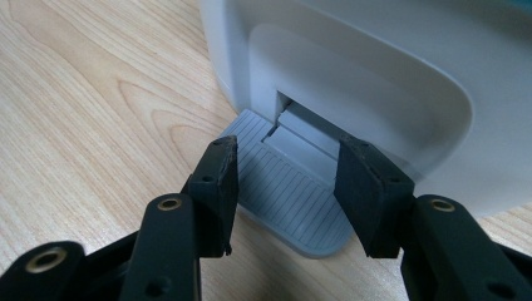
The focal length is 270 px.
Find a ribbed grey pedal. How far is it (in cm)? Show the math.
Position in the image: (286, 200)
Opposite edges: (253, 218), (303, 168)
Size in pixels = √((303 − 253)² + (218 − 168)²) = 71 px
Physical size ≈ 2.6 cm
Depth = focal length × physical size ÷ size in pixels = 270 × 2.6 ÷ 71 = 9.9 cm
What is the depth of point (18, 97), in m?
0.141
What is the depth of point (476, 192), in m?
0.072
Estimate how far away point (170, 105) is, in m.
0.141
